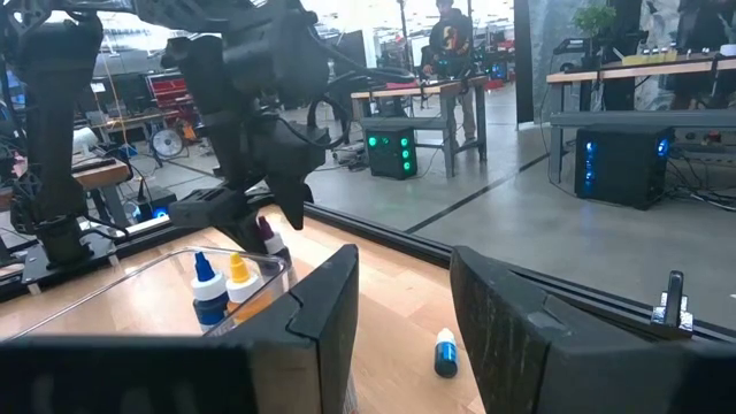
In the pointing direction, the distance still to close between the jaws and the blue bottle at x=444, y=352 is 14.9 cm.
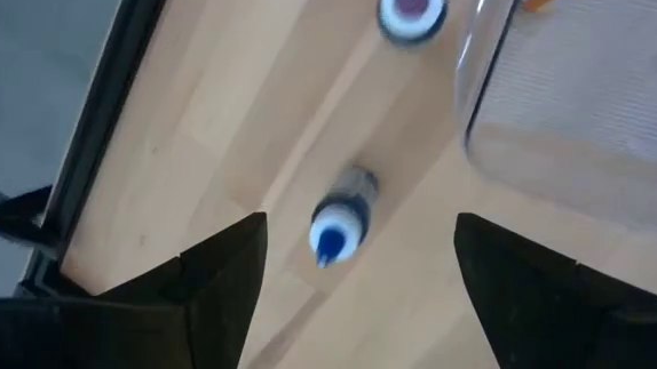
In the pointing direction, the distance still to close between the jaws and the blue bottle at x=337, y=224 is 8.1 cm.
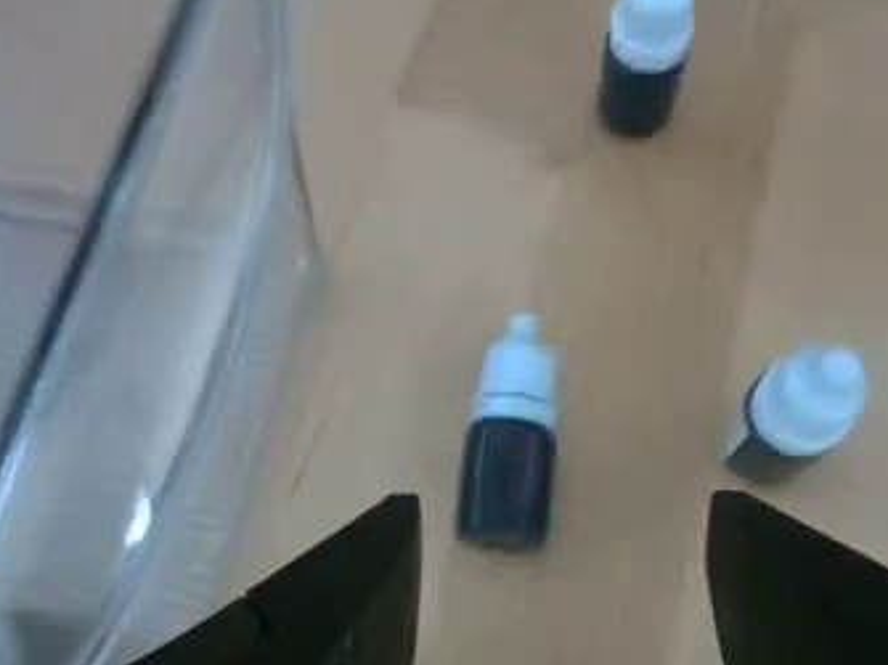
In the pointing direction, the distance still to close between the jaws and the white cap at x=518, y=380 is 6.9 cm.
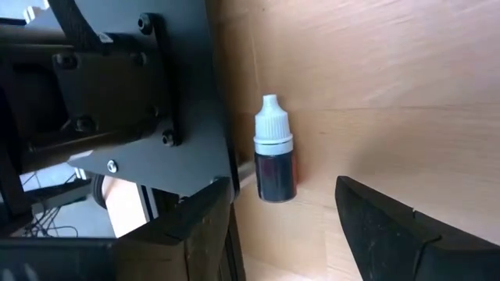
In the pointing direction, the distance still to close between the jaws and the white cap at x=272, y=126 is 1.2 cm.
